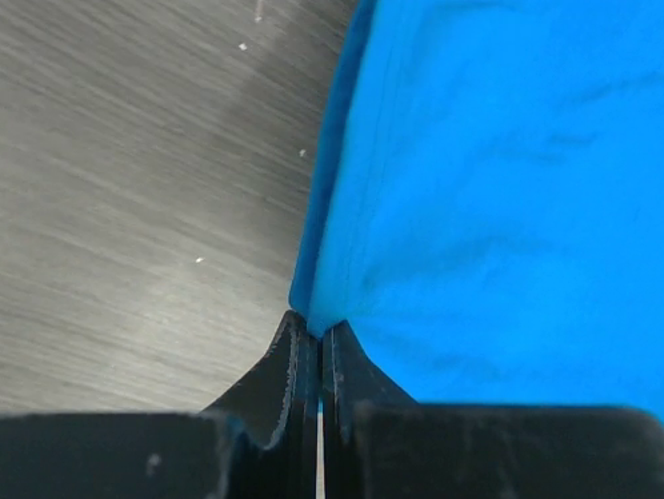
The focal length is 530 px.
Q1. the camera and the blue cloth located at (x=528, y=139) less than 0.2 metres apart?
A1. nope

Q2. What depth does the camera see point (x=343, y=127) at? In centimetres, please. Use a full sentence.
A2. Relative to the camera, point (x=343, y=127) sits at a depth of 25.6 centimetres.

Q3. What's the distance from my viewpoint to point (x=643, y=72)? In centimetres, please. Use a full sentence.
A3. The camera is separated from point (x=643, y=72) by 31.1 centimetres.

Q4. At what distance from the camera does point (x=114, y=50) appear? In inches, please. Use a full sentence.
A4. Relative to the camera, point (x=114, y=50) sits at a depth of 8.8 inches.

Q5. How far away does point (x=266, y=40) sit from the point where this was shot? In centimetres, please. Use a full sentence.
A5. The distance between the lens and point (x=266, y=40) is 24.3 centimetres.

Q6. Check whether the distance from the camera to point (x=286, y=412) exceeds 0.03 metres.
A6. yep

